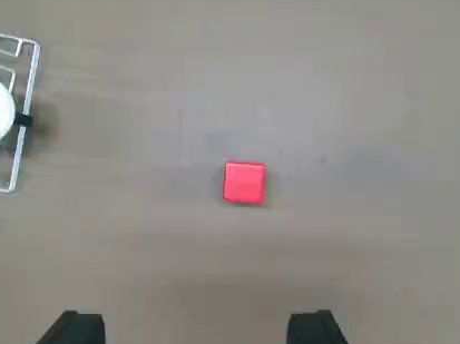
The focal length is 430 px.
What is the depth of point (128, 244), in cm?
65.1
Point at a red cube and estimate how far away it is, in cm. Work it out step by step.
Position in the image: (243, 185)
Endpoints: (242, 202), (245, 162)
Apparent size = √((245 − 242)² + (202 − 162)²) = 40 px
Real size ≈ 5.5 cm
Distance from the camera = focal length × real size / apparent size = 430 × 5.5 / 40 = 59.1 cm
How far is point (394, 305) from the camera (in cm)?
64.1
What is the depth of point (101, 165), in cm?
64.8
